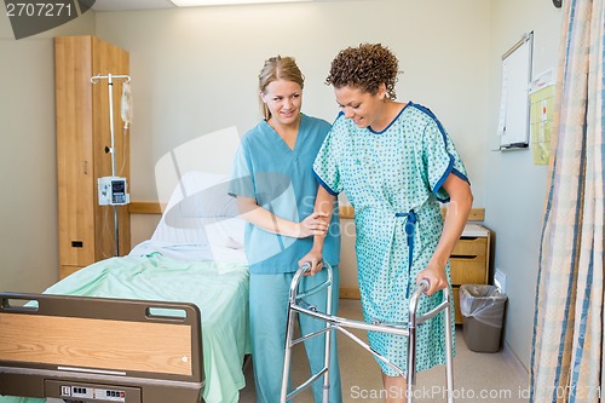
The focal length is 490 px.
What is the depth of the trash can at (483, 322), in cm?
279.5
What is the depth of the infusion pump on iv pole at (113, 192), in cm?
335.7
